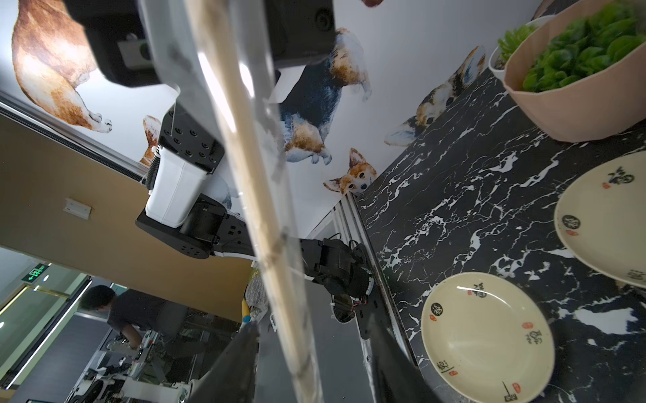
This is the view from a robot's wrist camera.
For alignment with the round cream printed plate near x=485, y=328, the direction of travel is right.
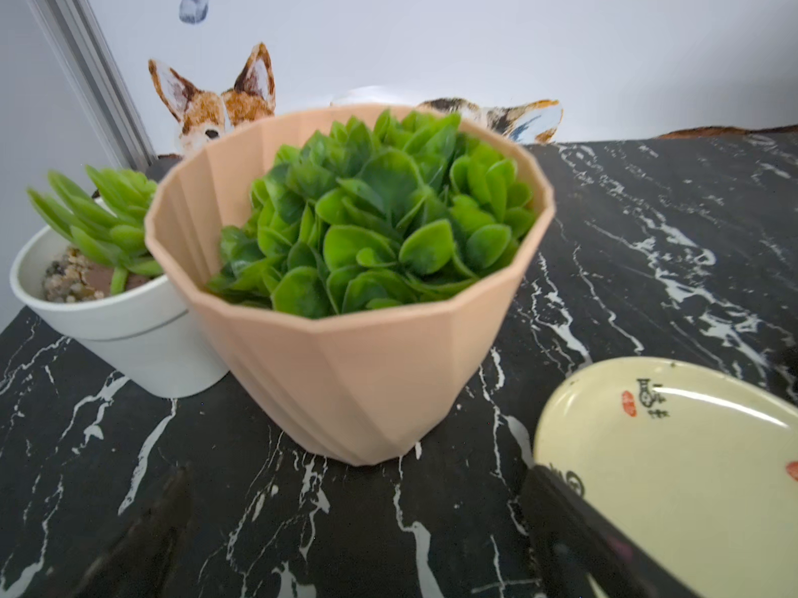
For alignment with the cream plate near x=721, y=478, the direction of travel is right.
